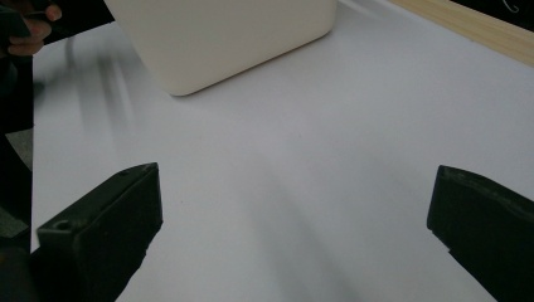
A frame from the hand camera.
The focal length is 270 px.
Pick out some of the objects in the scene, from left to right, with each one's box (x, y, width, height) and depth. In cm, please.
1. white plastic bin: [105, 0, 231, 96], 28.0 cm
2. light wooden strip: [389, 0, 145, 67], 33.9 cm

